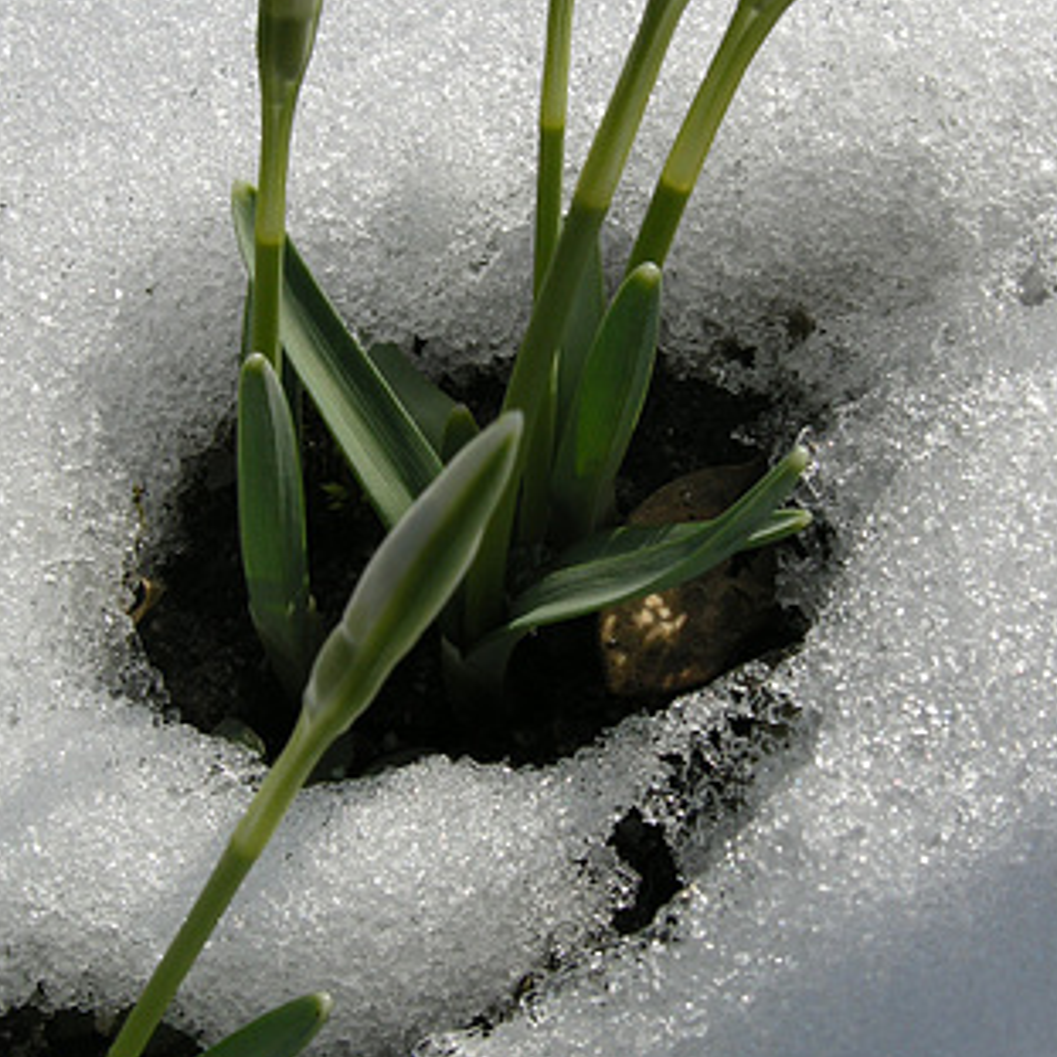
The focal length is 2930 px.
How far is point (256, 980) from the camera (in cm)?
22.8
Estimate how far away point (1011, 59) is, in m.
0.281
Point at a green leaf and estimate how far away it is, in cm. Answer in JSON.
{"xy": [637, 565], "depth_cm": 23.5}
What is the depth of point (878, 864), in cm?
22.3
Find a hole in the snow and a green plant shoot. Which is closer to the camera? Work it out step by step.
Hole in the snow: pixel (542, 667), depth ≈ 25.9 cm
Green plant shoot: pixel (572, 297), depth ≈ 22.5 cm
Comparison: 22.5 < 25.9
Closer to the camera: green plant shoot
